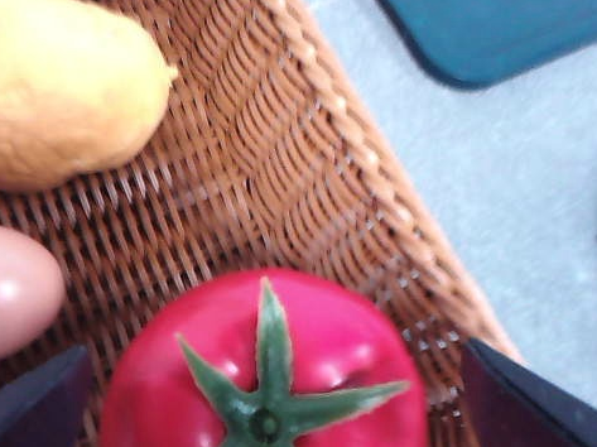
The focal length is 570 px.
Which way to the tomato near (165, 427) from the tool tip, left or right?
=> left
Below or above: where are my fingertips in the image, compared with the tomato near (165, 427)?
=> above
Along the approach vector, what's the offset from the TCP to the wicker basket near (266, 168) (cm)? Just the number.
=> 9.8
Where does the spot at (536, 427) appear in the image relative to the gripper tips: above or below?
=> below
